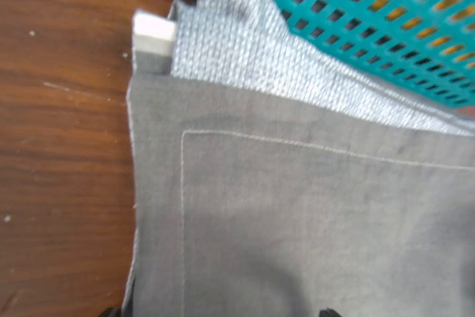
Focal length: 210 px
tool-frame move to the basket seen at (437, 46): 11.5 centimeters to the right, 10.1 centimeters up and 6.6 centimeters forward
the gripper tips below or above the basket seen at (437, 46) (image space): below
